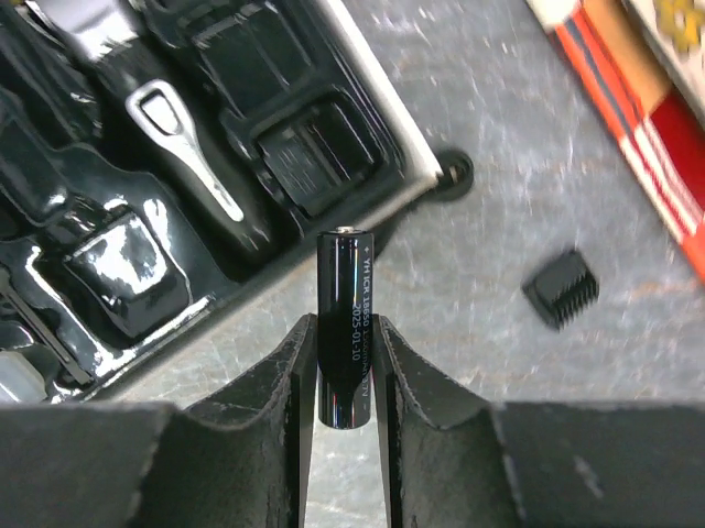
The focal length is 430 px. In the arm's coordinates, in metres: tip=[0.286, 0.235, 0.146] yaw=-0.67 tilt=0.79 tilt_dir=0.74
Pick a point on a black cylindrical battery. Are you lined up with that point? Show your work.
Black cylindrical battery: at (344, 276)
Where the gripper would land if it went straight down: (344, 325)
Error right in the picture ≈ -0.002 m
Error up in the picture ≈ 0.019 m
Picture right, in the arm's axes = (cos(yaw), sin(yaw)) = (cos(-0.67), sin(-0.67)) = (0.784, -0.621)
Picture up, in the arm's axes = (-sin(yaw), cos(yaw)) = (0.621, 0.784)
Move = error right × picture right + error up × picture up = -0.002 × (0.784, -0.621) + 0.019 × (0.621, 0.784) = (0.010, 0.016) m
Goal = tip + move = (0.286, 0.235) + (0.010, 0.016) = (0.296, 0.251) m
Length of the move = √(0.010² + 0.016²) = 0.019 m
Lined up (within 0.02 m)? 0.019 < 0.02, so yes
